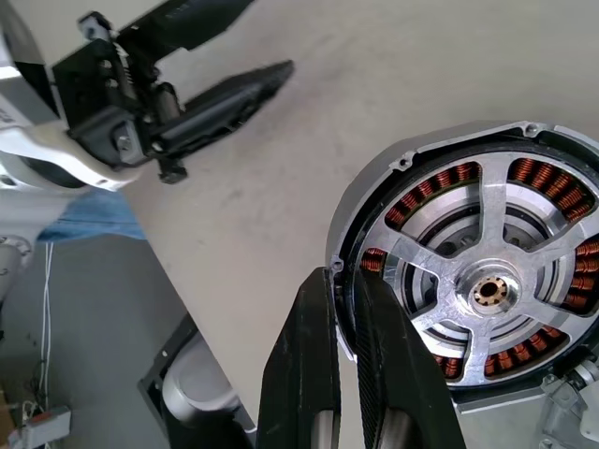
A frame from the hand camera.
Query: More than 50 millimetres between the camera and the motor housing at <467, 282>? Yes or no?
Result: yes
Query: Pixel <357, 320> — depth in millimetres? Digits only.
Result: 82
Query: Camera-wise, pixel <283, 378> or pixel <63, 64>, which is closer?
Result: pixel <283, 378>
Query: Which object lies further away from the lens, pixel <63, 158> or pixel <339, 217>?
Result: pixel <63, 158>
